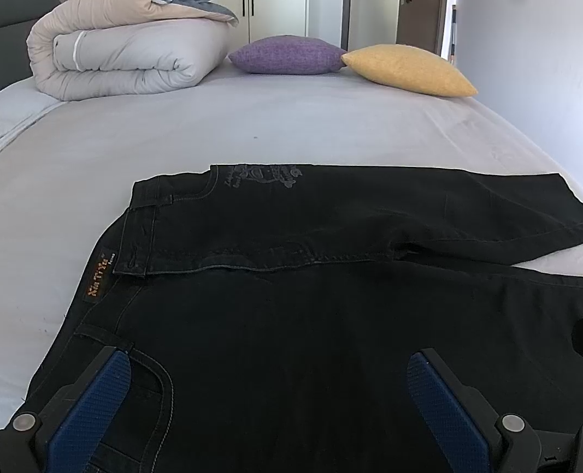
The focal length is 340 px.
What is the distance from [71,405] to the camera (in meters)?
0.07

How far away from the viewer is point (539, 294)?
32.1cm

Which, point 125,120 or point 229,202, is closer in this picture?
point 229,202

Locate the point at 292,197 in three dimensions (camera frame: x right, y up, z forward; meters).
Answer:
(0.002, 0.049, 0.431)

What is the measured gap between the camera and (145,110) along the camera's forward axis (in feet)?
2.51

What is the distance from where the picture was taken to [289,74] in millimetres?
1012

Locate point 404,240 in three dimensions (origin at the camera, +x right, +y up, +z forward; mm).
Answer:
(125, -4, 366)

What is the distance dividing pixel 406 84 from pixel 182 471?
1.03 meters

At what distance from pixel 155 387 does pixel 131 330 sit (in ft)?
0.21

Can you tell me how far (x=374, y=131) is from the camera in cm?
67.1

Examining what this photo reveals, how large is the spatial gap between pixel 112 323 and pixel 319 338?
18.8 centimetres

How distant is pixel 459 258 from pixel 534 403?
18.7 cm

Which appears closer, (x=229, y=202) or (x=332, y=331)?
(x=332, y=331)

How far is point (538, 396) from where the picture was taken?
0.23 metres

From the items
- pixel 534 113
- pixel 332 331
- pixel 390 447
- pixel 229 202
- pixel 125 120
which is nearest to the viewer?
pixel 390 447

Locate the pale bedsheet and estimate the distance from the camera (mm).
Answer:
[224, 131], 649 mm

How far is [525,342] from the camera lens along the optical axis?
273mm

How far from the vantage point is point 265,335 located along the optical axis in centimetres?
27.9
